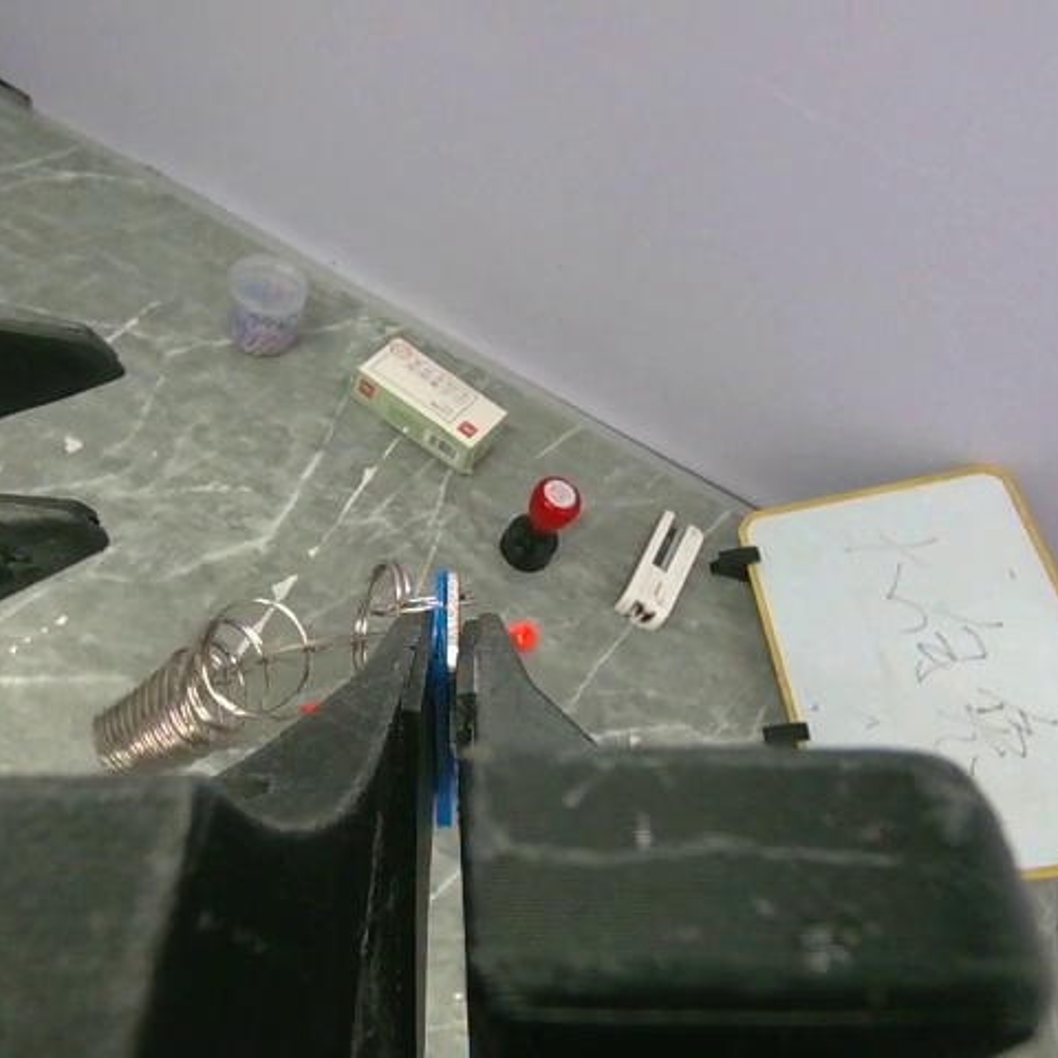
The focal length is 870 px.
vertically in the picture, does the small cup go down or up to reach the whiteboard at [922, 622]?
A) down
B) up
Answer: A
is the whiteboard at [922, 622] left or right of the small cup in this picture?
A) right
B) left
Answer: A
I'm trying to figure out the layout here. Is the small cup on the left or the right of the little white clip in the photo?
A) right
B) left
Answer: B
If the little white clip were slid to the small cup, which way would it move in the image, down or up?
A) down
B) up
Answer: B
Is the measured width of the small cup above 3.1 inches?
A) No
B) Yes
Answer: A
